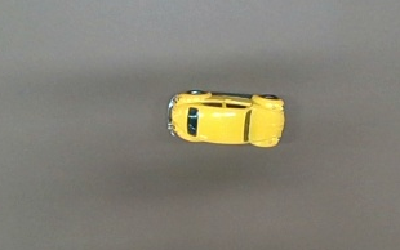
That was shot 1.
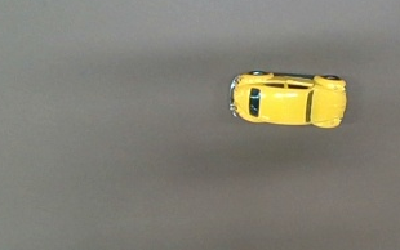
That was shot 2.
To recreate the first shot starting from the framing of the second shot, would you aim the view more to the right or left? right
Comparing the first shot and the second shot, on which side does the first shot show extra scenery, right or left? right
